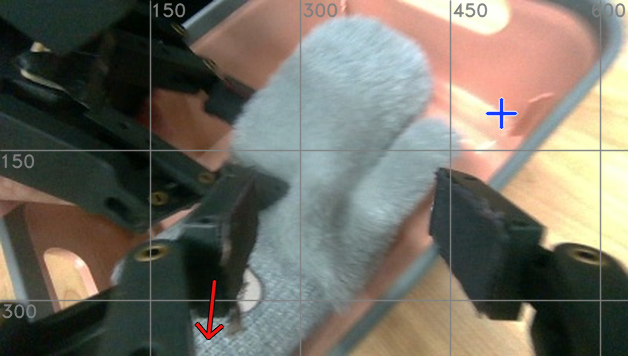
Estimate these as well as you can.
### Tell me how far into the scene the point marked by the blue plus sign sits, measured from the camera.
0.213 m.

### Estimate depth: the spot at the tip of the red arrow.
0.126 m.

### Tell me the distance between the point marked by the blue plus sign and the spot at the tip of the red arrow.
0.215 m.

